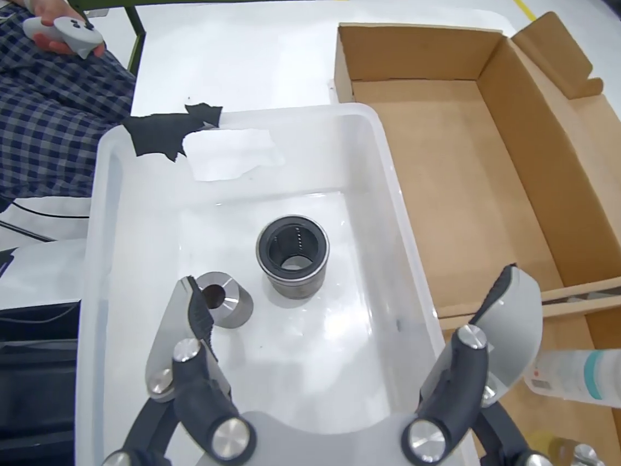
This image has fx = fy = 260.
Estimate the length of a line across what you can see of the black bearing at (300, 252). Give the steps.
Physical span ≈ 4.9 cm
Opposite edges: (266, 275), (326, 236)
Apparent span = √((326 - 266)² + (275 - 236)²) = 72 px
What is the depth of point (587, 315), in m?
0.26
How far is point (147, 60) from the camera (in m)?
0.33
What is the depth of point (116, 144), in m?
0.17
